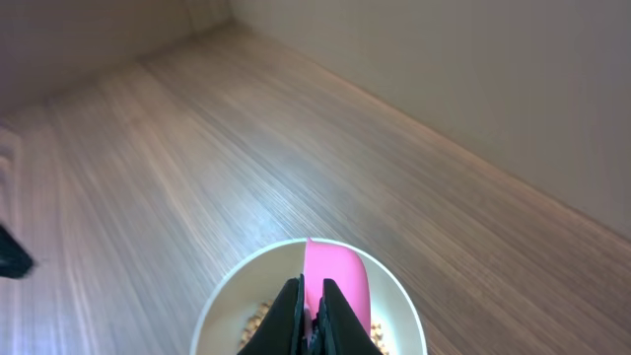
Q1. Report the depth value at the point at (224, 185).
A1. about 47.0 cm

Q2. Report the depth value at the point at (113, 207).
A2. about 46.7 cm

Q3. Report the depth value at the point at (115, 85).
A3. about 69.5 cm

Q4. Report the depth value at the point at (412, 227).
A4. about 39.1 cm

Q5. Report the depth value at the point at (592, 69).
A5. about 29.2 cm

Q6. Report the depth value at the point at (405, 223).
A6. about 39.6 cm

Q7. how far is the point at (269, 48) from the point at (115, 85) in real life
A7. about 34.7 cm

